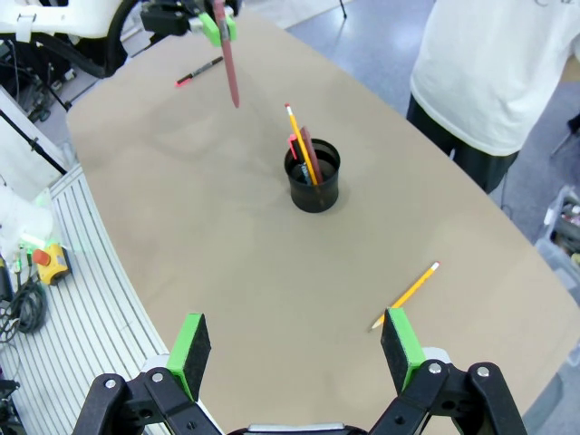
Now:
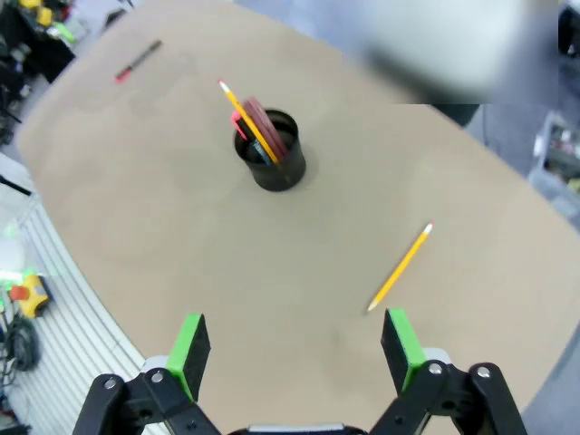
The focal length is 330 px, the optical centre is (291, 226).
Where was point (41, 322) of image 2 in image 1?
[54, 290]
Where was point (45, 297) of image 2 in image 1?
[65, 268]
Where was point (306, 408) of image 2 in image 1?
[302, 407]
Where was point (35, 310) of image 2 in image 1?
[52, 278]
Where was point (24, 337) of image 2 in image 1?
[34, 301]
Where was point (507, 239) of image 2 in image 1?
[502, 286]
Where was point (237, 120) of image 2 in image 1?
[292, 141]
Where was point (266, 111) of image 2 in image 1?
[313, 141]
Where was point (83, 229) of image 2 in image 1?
[123, 211]
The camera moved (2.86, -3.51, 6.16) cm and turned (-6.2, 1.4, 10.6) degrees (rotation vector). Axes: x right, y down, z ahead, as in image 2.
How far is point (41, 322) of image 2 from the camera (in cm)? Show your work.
Match in image 1: (54, 290)
Lens distortion: too large to triangulate
Estimated depth ≈ 63.6 cm
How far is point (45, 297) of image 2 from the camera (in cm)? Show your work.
Match in image 1: (65, 268)
Lens distortion: too large to triangulate
Estimated depth ≈ 61.8 cm
